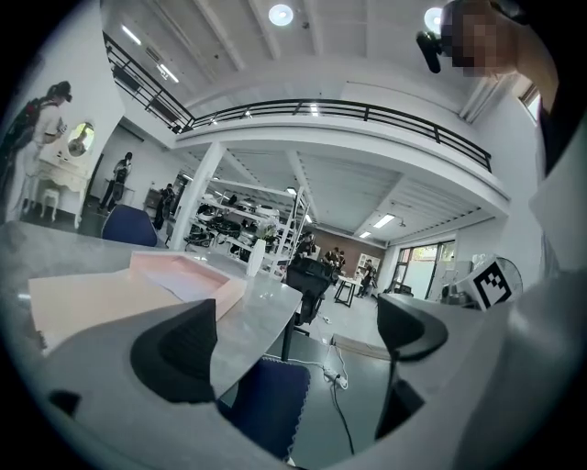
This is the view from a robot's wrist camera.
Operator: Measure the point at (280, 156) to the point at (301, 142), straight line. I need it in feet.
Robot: About 3.6 ft apart.
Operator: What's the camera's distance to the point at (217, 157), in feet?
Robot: About 7.9 ft.
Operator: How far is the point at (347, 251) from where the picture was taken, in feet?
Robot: I'd say 15.6 ft.
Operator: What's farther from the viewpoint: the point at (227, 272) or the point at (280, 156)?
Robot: The point at (280, 156) lies farther out.
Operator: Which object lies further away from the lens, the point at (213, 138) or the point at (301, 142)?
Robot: The point at (213, 138), by depth.
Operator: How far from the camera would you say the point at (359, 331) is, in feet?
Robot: I'd say 7.2 ft.
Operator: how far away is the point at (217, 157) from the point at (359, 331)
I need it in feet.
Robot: That's roughly 14.6 ft.
